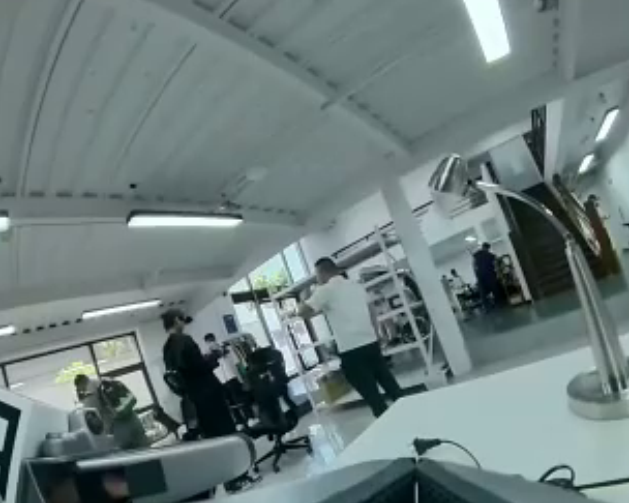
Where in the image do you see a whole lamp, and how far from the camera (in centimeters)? <603, 330>, 29 centimetres
